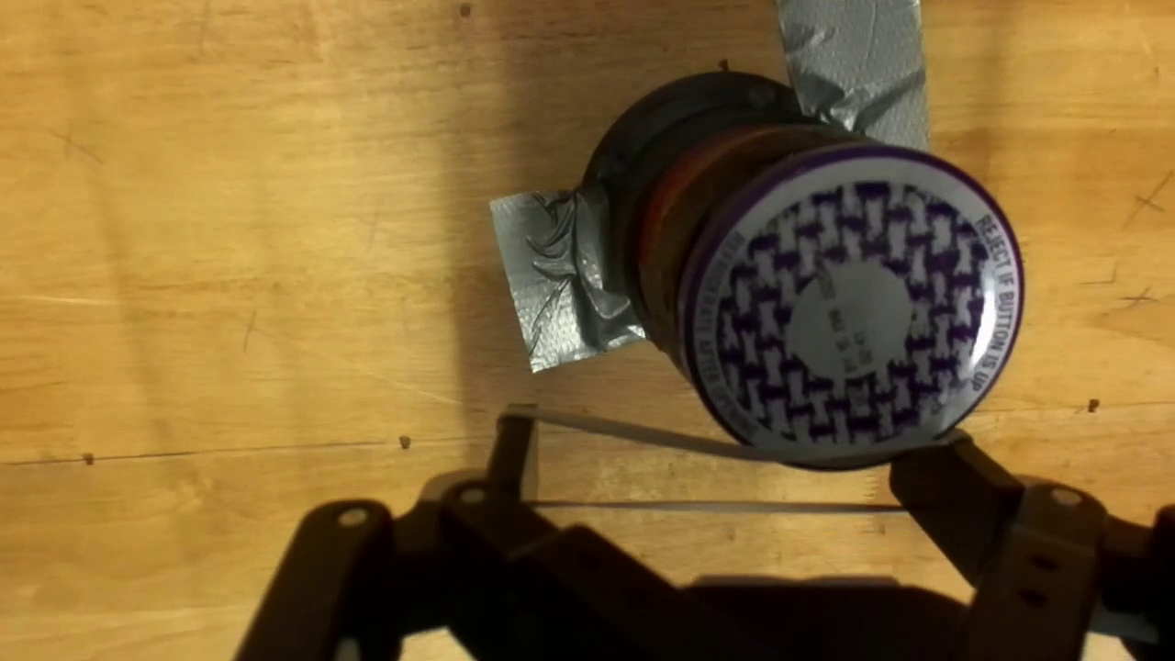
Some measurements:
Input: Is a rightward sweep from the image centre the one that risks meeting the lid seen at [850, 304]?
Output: Yes.
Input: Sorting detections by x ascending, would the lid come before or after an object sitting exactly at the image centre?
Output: After.
